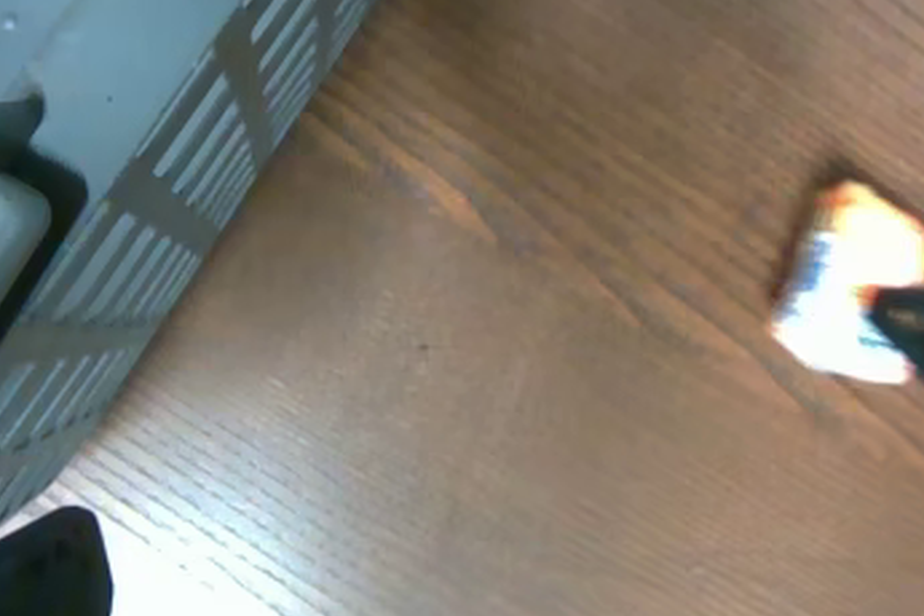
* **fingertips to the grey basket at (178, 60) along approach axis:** 104 millimetres.
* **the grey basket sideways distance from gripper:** Left: 69 millimetres.
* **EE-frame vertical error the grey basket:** Up: 30 millimetres.
